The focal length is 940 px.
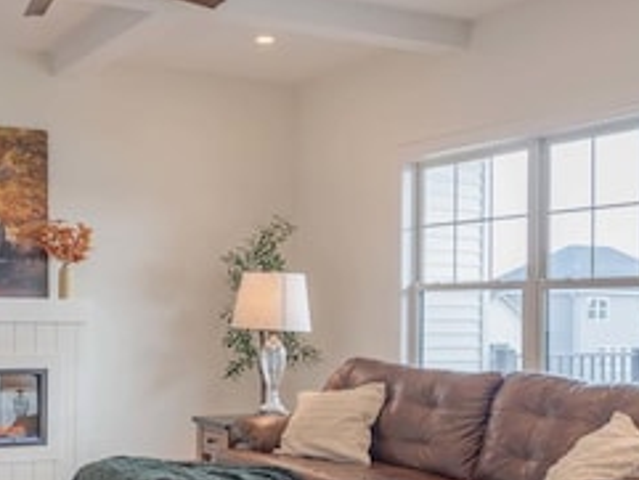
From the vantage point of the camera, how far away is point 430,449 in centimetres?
454

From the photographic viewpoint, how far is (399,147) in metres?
6.19

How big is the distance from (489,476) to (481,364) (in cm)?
159

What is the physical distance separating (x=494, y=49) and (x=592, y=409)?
7.67ft

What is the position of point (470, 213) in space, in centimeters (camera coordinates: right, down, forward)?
(87, -15, 595)

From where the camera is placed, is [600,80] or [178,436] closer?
[600,80]

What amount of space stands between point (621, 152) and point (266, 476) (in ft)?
8.05

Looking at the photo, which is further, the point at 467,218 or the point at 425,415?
the point at 467,218

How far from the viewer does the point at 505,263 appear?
18.8 ft

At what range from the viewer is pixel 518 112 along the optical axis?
5.47m

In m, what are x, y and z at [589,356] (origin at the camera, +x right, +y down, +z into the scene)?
(1.36, 0.61, 5.20)

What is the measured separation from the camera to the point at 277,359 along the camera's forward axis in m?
5.73

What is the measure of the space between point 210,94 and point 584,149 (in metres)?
2.56

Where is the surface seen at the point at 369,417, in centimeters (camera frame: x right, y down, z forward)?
(24, 90, 482)

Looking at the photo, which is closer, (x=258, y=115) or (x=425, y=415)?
(x=425, y=415)

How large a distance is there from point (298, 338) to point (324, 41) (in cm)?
205

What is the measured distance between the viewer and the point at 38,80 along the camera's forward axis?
5910 millimetres

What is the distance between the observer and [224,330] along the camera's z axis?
21.6 feet

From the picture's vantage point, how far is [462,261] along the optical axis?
19.5ft

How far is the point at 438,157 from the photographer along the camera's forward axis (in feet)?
19.8

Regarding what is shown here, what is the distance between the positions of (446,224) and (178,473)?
105 inches
